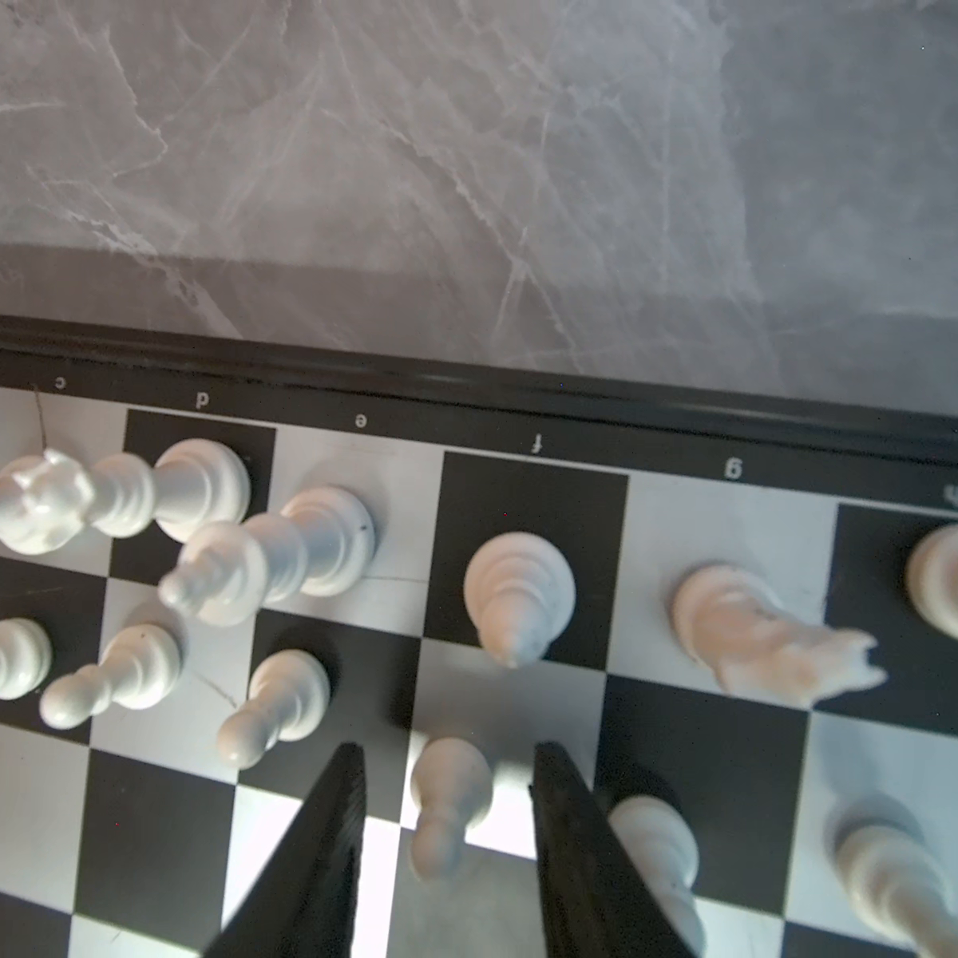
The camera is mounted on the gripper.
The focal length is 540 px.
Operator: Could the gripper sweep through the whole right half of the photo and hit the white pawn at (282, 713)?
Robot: no
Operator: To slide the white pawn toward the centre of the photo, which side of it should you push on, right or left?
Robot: left
